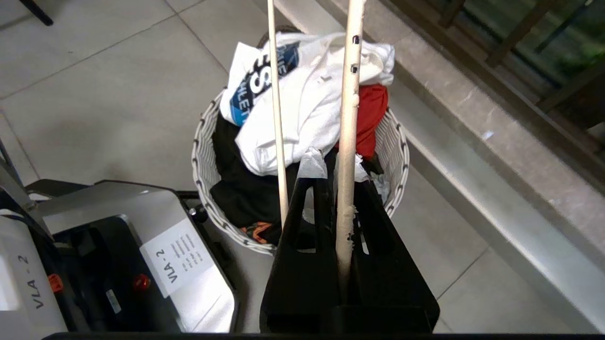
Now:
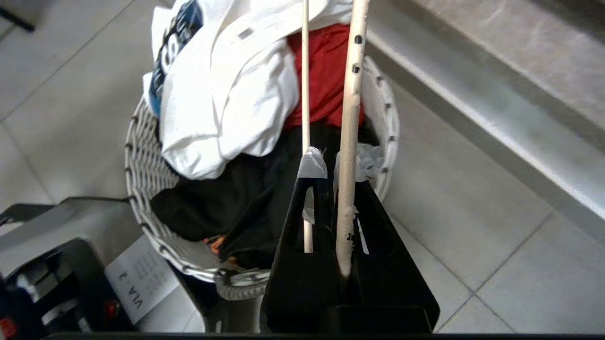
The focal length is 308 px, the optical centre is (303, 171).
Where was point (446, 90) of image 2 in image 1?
[422, 145]
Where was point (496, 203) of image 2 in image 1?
[449, 236]
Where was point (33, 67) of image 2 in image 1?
[45, 58]
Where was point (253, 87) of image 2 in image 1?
[325, 114]
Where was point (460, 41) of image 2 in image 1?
[442, 111]
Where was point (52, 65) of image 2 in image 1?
[67, 60]
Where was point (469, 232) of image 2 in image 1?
[429, 256]
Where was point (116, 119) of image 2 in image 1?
[128, 120]
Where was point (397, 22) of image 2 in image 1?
[396, 90]
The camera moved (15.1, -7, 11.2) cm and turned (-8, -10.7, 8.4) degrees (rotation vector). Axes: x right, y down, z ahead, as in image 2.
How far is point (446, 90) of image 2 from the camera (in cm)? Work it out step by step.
In image 1: (422, 145)
Lens distortion: small
With the camera's turn undone = (422, 145) rotated by (8, 10.7, -8.4) degrees = (489, 72)
Shift in x = 489 - 446 = 43 px
Pixels from centre = 489 - 303 = 186 px
Depth = (focal length * move right - pixels from centre * move ahead) / shift = (308 * 15.1 - 186 * 11.2) / 43 = (4650.8 - 2083.2) / 43 = 2567.6 / 43 = 59.7 cm
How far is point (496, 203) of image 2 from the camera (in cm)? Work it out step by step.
In image 1: (449, 236)
Lens distortion: small
With the camera's turn undone = (449, 236) rotated by (8, 10.7, -8.4) degrees = (530, 169)
Shift in x = 530 - 496 = 34 px
Pixels from centre = 530 - 303 = 227 px
Depth = (focal length * move right - pixels from centre * move ahead) / shift = (308 * 15.1 - 227 * 11.2) / 34 = (4650.8 - 2542.4) / 34 = 2108.4 / 34 = 62.0 cm
